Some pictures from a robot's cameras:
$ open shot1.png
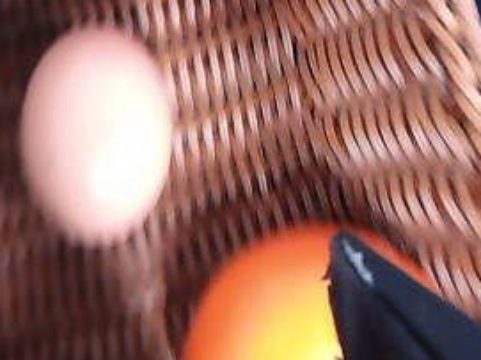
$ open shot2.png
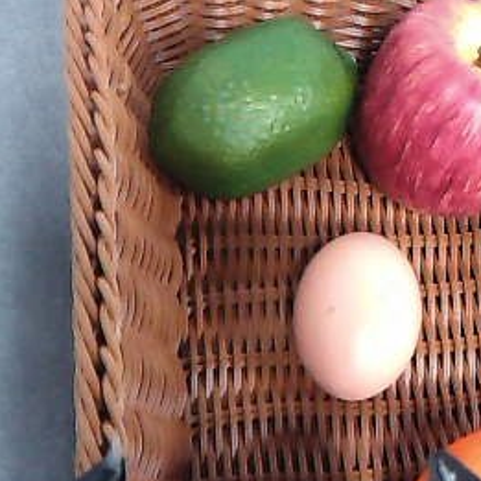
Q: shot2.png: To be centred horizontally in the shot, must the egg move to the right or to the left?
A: left
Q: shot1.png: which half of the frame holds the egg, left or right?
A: left
